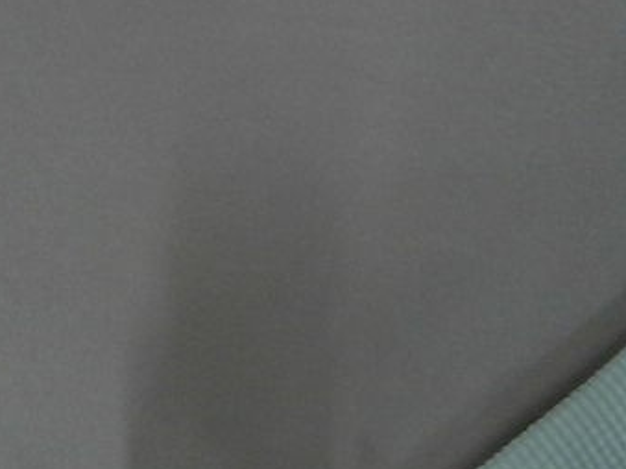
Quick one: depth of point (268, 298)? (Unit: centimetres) 14.8
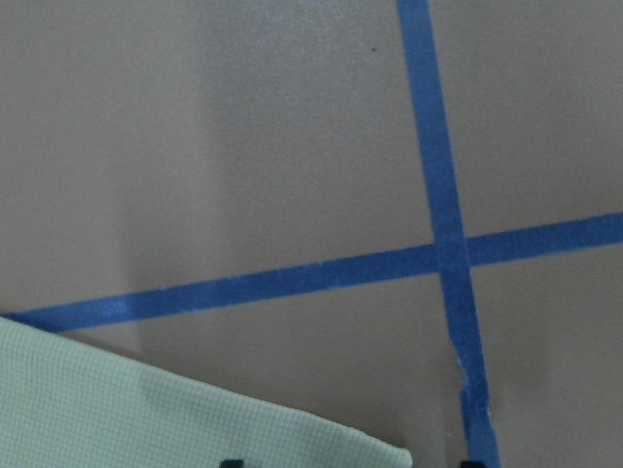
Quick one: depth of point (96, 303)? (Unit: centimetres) 16.6
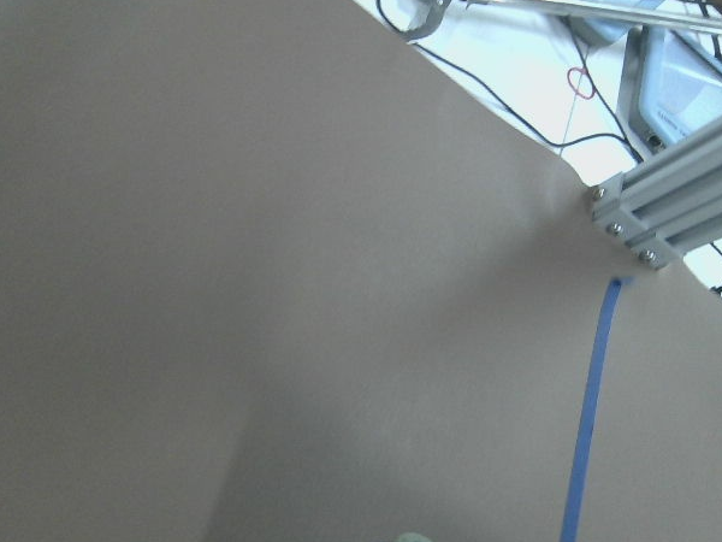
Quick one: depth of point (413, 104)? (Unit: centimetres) 34.6
